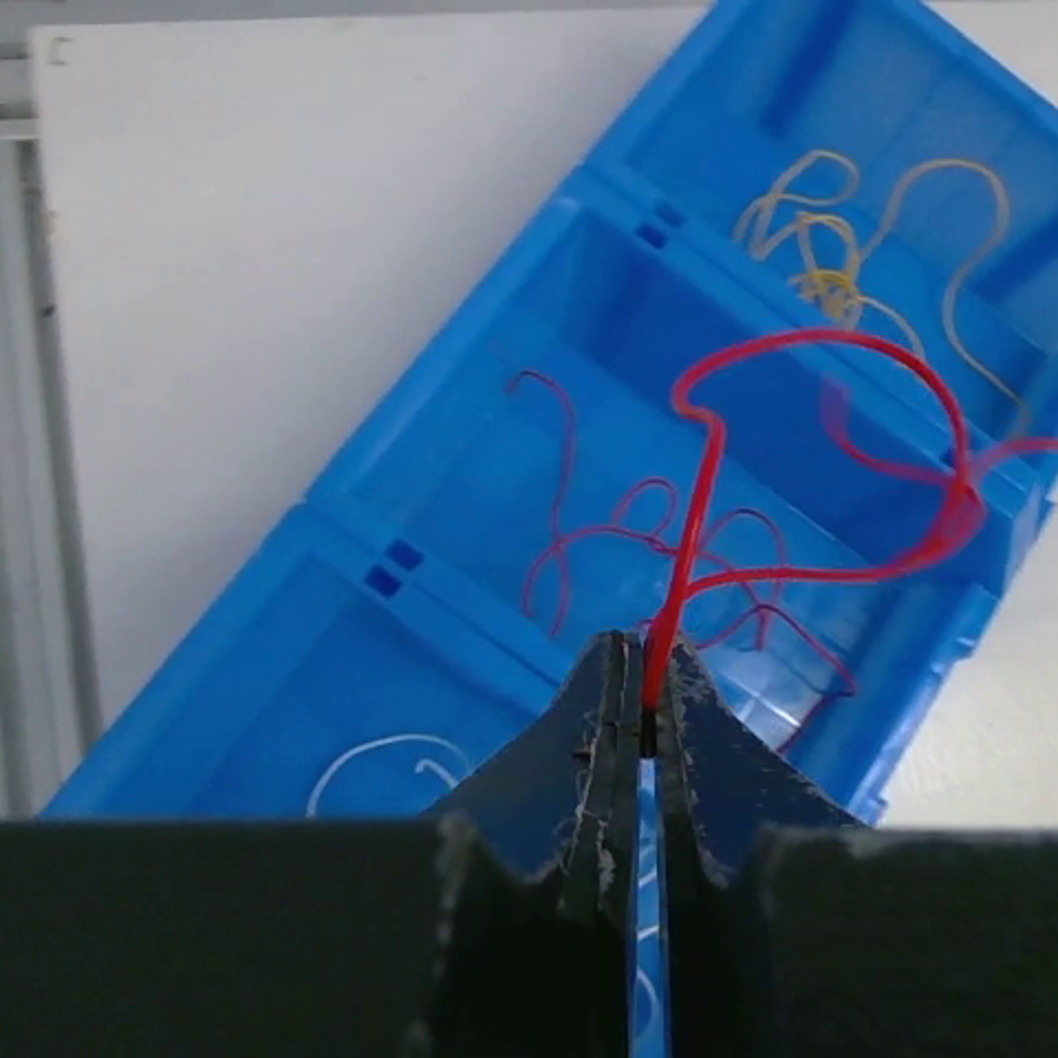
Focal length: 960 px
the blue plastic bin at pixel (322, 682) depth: 0.387 meters
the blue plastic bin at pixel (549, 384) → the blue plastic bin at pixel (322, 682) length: 0.159 meters
